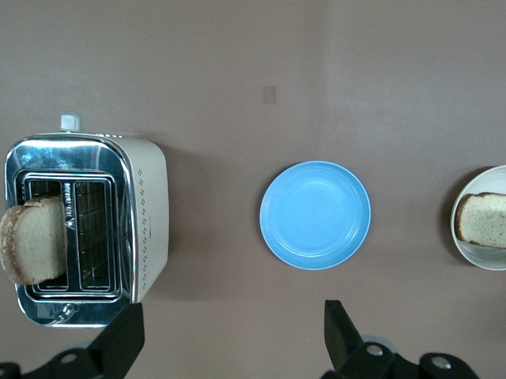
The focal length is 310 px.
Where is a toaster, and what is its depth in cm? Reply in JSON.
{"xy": [107, 178], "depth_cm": 36.4}
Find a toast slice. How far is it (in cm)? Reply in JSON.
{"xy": [32, 227], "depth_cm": 34.6}
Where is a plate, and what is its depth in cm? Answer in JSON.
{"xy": [315, 208], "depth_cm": 55.6}
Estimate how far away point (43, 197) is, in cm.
37.1
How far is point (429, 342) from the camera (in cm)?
61.3
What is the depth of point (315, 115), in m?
0.538
